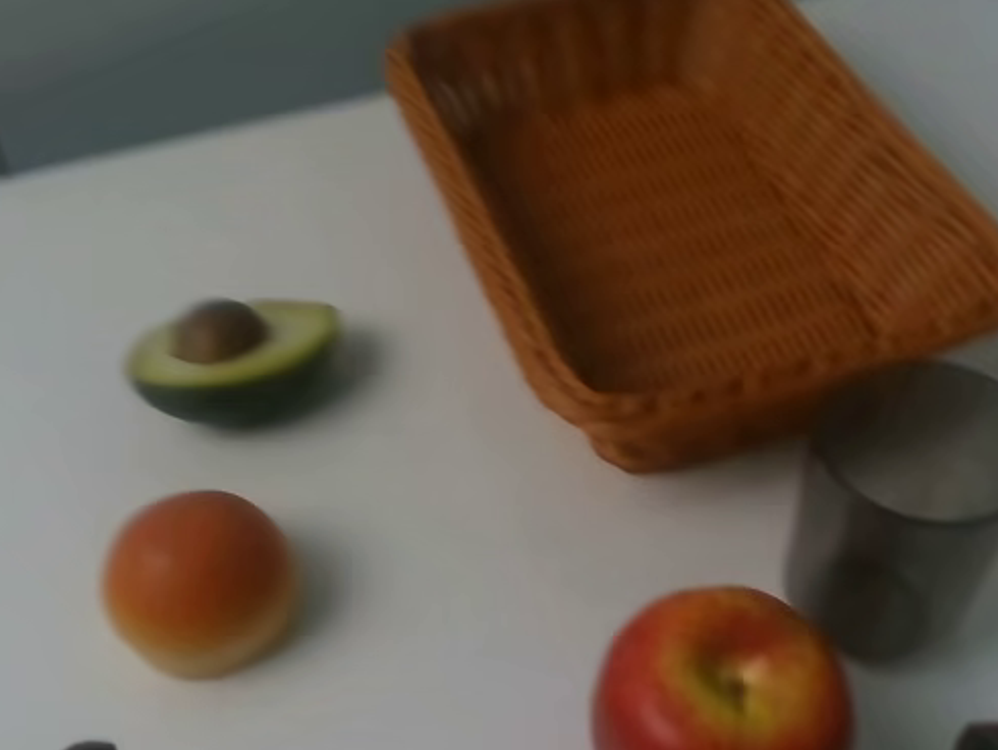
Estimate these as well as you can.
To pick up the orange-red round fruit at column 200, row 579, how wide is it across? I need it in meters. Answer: roughly 0.068 m
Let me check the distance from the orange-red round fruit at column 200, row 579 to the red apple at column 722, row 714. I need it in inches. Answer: roughly 7.1 in
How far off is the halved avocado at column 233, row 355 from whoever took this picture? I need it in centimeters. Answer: roughly 50.4 cm
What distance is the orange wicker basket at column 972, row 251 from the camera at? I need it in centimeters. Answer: roughly 49.4 cm
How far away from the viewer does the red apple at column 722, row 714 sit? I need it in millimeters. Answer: roughly 361 mm
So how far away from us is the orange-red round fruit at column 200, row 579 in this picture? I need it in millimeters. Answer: roughly 425 mm
